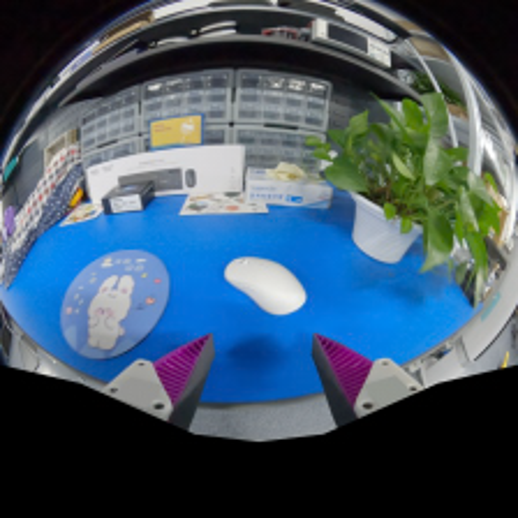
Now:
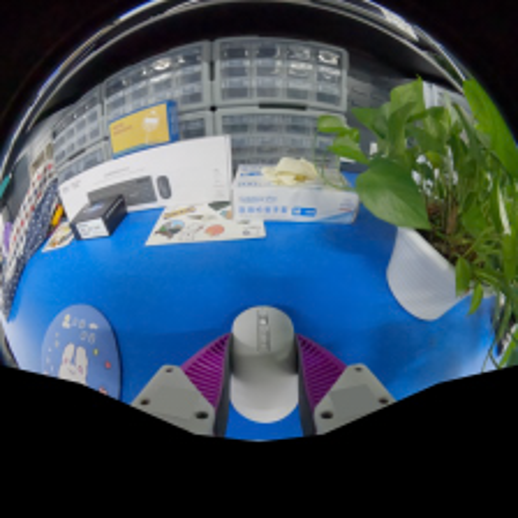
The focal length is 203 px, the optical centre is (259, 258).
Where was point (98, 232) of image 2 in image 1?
[132, 206]
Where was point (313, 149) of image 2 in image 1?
[301, 158]
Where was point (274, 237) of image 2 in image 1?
[273, 215]
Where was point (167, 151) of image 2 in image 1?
[197, 151]
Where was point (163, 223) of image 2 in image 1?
[190, 203]
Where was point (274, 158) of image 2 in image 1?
[272, 164]
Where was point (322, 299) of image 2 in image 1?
[308, 243]
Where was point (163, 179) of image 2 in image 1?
[190, 171]
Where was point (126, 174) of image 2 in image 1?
[159, 164]
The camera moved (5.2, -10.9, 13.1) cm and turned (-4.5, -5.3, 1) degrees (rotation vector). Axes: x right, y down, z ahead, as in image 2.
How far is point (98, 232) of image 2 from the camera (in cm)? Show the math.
Same point in image 1: (132, 206)
Lens distortion: too large to triangulate
Depth ≈ 32.6 cm
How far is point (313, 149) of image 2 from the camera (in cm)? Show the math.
Same point in image 1: (301, 158)
Lens distortion: too large to triangulate
Depth ≈ 39.3 cm
